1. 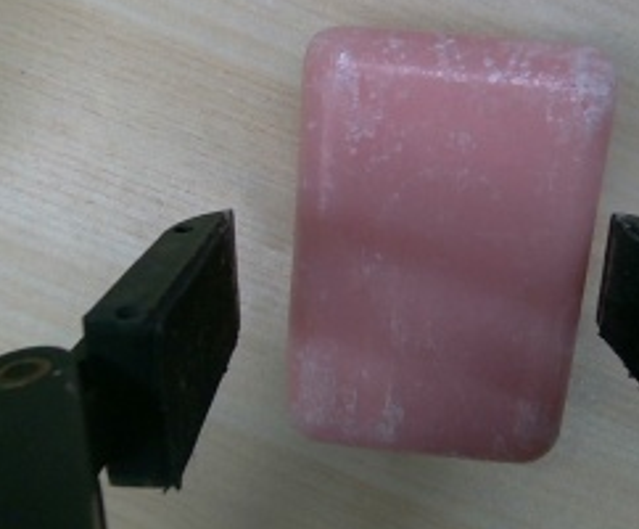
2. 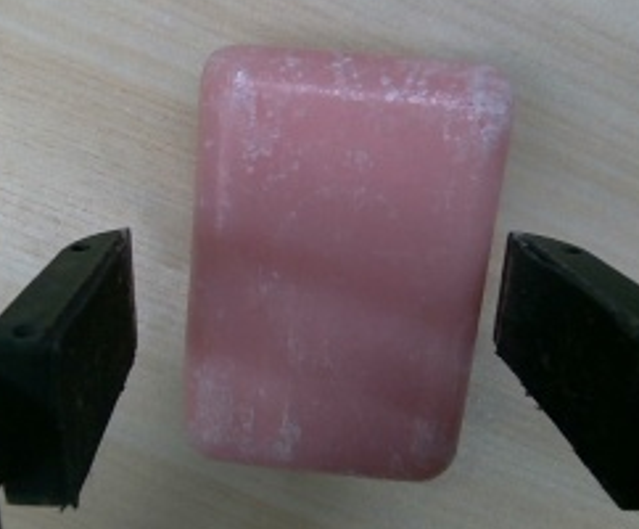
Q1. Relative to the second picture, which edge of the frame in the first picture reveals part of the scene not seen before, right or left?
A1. left

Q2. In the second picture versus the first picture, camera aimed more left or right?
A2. right

